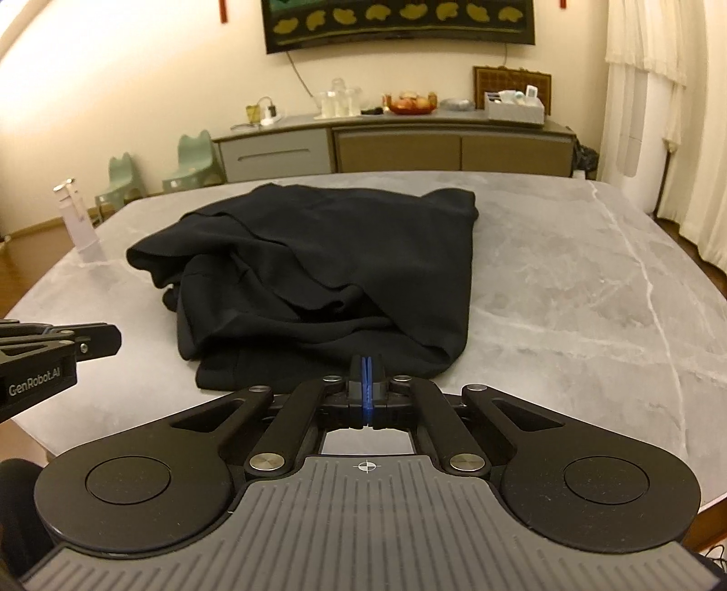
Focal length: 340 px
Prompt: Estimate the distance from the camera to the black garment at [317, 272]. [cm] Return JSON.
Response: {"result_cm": 30.9}

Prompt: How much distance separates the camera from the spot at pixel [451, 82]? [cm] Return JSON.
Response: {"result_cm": 147.4}

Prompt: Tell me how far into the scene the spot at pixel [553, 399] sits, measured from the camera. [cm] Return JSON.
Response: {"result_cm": 22.2}

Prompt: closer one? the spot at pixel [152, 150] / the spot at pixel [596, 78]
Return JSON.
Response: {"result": "spot at pixel [596, 78]"}

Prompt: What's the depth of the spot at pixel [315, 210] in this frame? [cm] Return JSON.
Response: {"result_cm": 40.6}

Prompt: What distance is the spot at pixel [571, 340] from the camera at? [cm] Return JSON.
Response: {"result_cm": 26.7}

